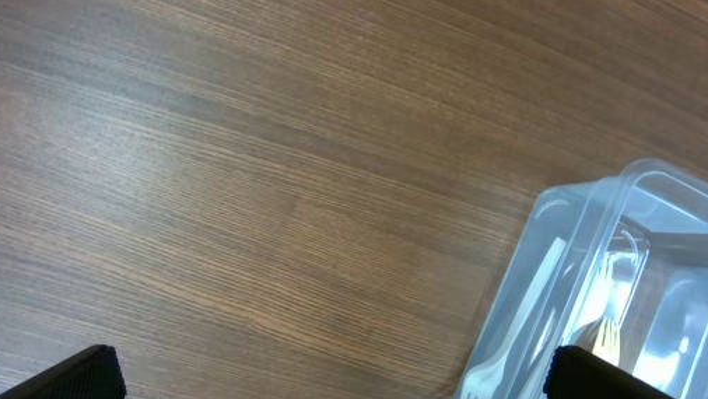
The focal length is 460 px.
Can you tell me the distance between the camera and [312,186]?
1.074 ft

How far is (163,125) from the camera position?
308 millimetres

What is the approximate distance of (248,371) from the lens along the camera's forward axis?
318mm

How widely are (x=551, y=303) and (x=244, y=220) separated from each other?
248 mm

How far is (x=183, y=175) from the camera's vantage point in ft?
1.018

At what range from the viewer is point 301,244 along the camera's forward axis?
32.6cm

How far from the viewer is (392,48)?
0.339 m

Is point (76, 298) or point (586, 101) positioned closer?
point (76, 298)

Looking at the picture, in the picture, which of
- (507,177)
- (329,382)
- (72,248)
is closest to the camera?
(72,248)

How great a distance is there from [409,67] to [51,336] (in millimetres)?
312

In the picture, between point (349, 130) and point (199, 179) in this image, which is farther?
point (349, 130)

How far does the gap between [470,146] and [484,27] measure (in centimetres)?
9.2

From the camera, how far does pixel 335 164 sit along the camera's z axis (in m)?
0.330

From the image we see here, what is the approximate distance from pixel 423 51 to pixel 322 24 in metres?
0.077

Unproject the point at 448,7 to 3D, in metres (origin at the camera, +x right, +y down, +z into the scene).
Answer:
(0.071, -0.145, 0.347)

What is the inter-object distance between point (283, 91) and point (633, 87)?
0.284 m

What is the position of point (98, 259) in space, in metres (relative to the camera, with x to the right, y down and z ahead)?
(-0.173, 0.041, 0.299)

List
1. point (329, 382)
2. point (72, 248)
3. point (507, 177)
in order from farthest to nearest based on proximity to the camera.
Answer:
1. point (507, 177)
2. point (329, 382)
3. point (72, 248)

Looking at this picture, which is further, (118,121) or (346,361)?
(346,361)

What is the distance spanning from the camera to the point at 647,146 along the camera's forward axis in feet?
1.246

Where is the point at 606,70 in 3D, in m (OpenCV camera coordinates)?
(0.204, -0.104, 0.373)

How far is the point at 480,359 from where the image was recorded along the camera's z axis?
35.1cm

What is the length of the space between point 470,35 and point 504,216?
14.1 cm
